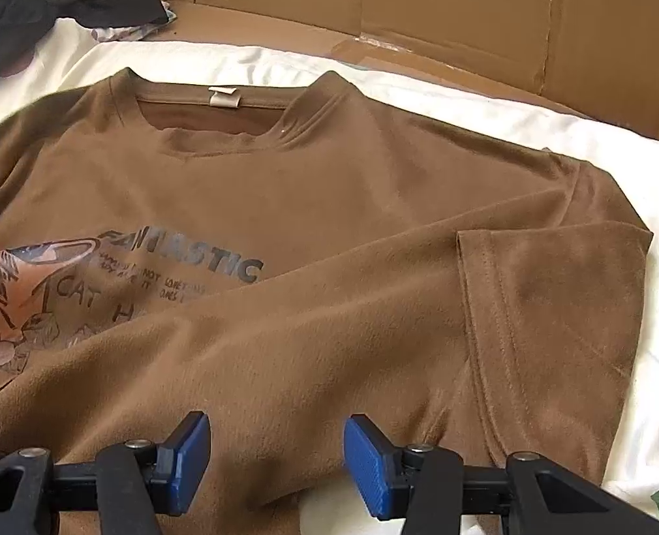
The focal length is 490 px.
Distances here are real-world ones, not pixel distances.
Operator: Now find how far the spot at pixel [628, 91] is from the spot at pixel [89, 429]. No need to be exact.
Robot: Just about 469 mm.
Operator: Which one is more in the foreground, the spot at pixel [244, 362] or the spot at pixel [656, 90]?
Robot: It looks like the spot at pixel [244, 362] is nearer.
Operator: Camera-to-spot at pixel [42, 213] range? No need to be exact.
Robot: The depth is 324 mm.
Operator: i need the depth for the spot at pixel [620, 442]
No need to be exact.
Robot: 199 mm, roughly.
